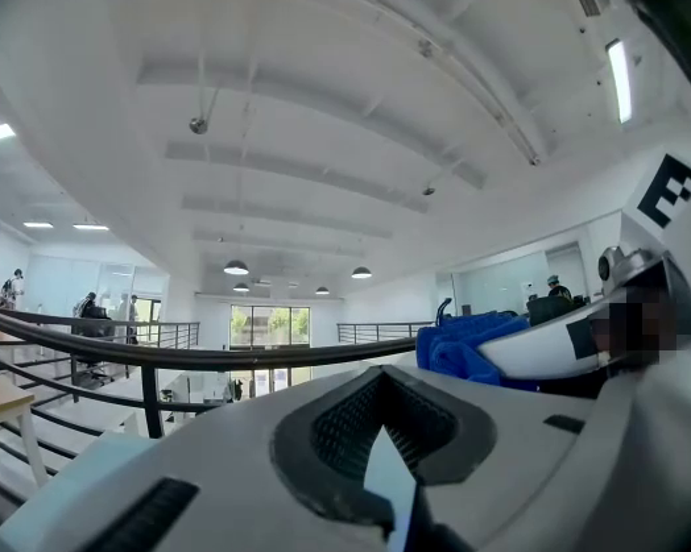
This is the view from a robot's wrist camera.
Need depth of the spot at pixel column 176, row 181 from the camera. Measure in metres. The camera is separated from the spot at pixel column 176, row 181 by 3.01 metres.
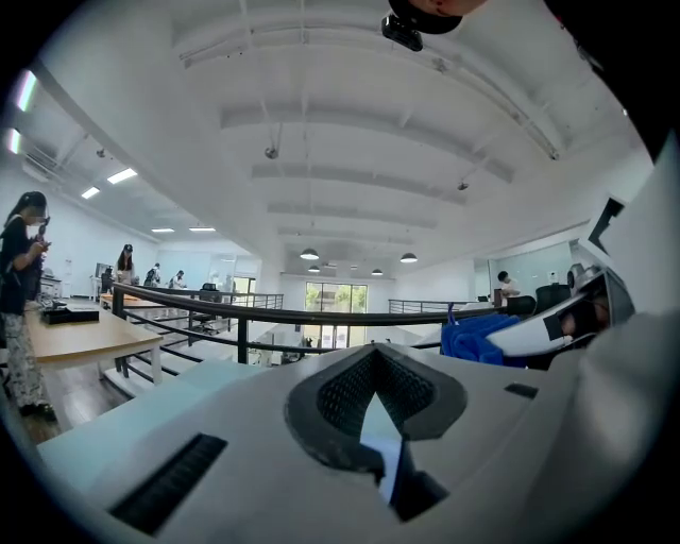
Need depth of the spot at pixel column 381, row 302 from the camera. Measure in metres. The camera is separated from the spot at pixel column 381, row 302 by 7.44 metres.
